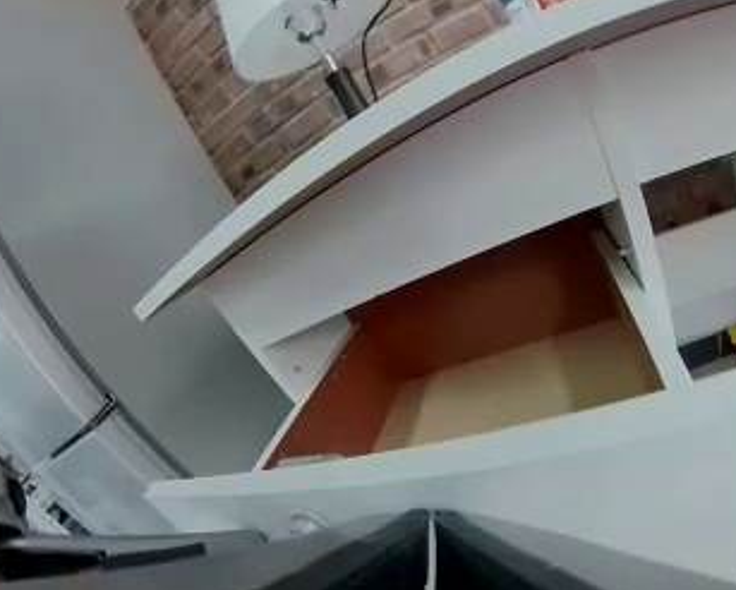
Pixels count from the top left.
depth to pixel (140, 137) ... 0.643 metres
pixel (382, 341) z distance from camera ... 0.424 metres
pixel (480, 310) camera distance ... 0.357 metres
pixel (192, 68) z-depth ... 0.785 metres
